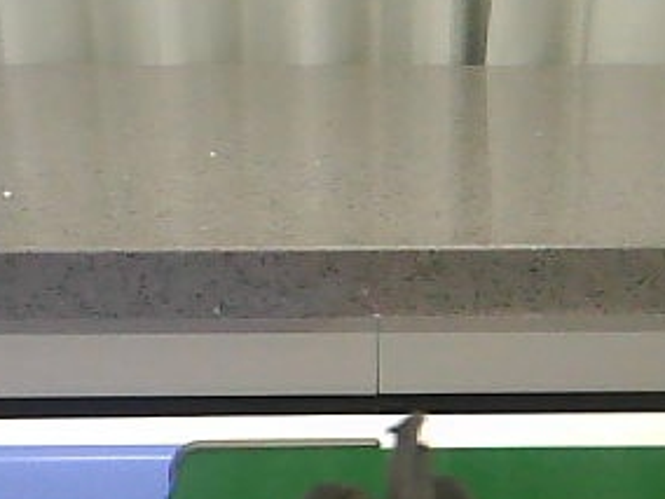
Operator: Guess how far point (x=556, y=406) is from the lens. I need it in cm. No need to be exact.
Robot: It's roughly 62 centimeters from the lens.
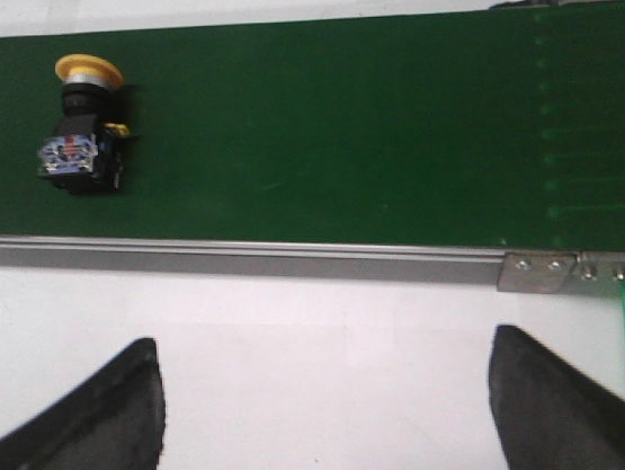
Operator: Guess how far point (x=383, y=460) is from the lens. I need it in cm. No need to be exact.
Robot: It's roughly 33 centimeters from the lens.
